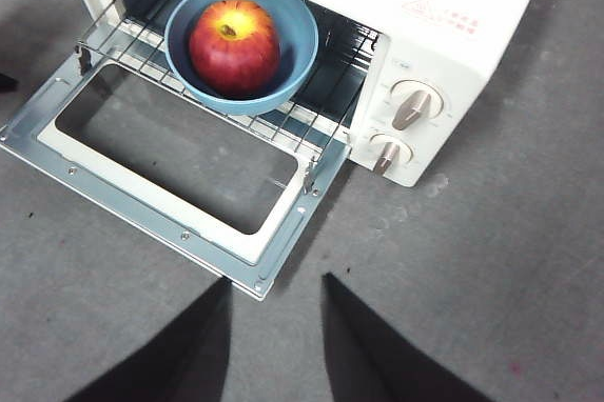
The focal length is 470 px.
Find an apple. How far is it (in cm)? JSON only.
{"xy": [235, 46], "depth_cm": 36.2}
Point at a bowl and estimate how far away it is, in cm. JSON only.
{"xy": [293, 73], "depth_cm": 38.9}
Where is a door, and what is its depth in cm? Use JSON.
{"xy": [277, 230], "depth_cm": 40.9}
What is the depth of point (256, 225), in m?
0.451
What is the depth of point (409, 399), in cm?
6.9
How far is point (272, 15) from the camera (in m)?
0.393
